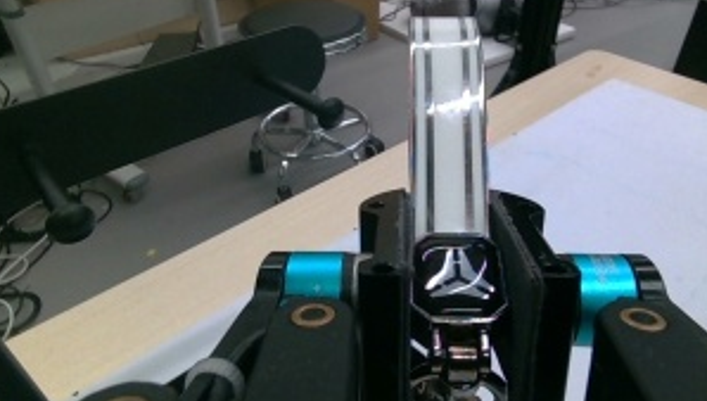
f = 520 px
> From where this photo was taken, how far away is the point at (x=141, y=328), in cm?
Close to 34.9 centimeters.
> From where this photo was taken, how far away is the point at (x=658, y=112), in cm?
Close to 51.6 centimeters.
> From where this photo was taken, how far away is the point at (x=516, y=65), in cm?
Close to 146.3 centimeters.
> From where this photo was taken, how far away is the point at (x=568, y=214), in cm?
Close to 39.4 centimeters.
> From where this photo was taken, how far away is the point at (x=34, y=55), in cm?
Close to 150.1 centimeters.
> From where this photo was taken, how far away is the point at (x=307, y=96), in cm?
Close to 15.6 centimeters.
